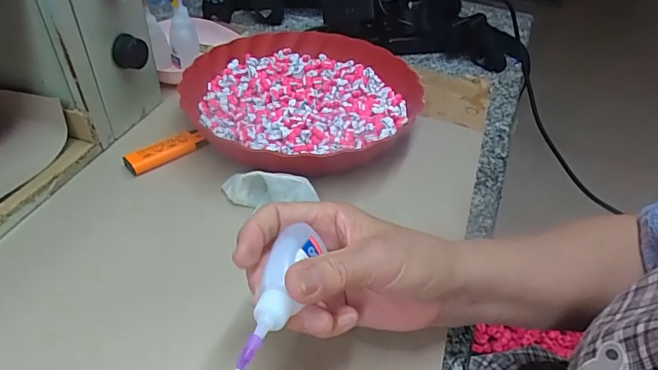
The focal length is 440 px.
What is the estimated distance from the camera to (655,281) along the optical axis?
23.0 centimetres

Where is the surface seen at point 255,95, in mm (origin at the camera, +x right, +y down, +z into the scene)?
(-84, -103, 503)

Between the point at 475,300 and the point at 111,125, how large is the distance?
37.3cm

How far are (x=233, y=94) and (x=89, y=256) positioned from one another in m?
0.229

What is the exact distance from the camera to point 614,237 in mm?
337

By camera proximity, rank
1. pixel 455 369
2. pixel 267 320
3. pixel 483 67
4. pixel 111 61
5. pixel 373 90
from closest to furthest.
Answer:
1. pixel 267 320
2. pixel 455 369
3. pixel 111 61
4. pixel 373 90
5. pixel 483 67

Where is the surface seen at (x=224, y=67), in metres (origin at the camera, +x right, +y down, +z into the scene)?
(-0.123, -0.138, 0.515)

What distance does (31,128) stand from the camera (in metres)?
0.402

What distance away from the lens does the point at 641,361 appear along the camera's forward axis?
195mm

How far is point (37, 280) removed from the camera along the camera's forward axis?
33.0 centimetres

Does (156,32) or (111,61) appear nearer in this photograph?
(111,61)

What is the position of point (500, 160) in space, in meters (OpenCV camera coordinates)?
(0.187, -0.027, 0.479)

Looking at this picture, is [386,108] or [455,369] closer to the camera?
[455,369]

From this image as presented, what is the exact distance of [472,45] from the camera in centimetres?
65.6

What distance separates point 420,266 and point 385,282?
0.023 metres

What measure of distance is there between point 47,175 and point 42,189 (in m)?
0.012

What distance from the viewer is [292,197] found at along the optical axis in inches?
14.57

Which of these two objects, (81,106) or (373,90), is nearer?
(81,106)

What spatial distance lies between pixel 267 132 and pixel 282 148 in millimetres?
38

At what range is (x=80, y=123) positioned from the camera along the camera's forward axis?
40.3 centimetres

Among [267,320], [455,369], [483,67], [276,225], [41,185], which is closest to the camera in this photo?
[267,320]

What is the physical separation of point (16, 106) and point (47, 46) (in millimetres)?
76

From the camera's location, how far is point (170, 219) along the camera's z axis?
38.3cm
